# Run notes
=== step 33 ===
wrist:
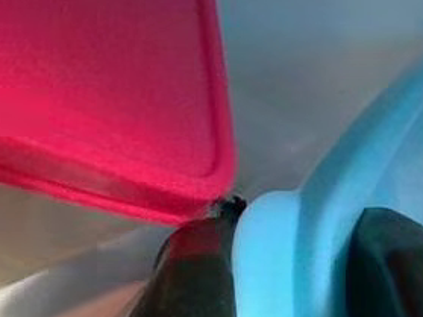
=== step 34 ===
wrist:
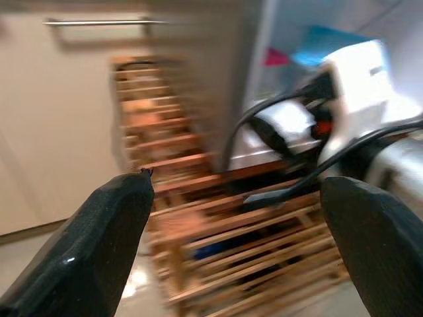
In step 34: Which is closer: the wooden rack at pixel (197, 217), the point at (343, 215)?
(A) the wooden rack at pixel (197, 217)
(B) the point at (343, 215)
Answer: B
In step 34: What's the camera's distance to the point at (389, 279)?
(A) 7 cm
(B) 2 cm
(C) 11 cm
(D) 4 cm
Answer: A
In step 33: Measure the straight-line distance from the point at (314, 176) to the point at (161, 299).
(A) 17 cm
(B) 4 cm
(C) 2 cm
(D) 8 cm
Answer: B
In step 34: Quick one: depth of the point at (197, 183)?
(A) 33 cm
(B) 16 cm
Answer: A
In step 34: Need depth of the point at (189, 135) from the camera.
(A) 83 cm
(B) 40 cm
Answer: B
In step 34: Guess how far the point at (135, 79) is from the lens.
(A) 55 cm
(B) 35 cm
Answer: A
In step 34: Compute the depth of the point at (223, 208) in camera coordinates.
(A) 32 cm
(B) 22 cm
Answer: A
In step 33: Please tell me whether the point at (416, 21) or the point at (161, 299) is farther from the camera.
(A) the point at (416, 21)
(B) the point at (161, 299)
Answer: A
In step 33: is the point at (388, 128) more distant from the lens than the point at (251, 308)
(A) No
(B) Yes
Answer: B
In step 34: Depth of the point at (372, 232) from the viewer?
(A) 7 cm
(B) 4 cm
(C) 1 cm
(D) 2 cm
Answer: A
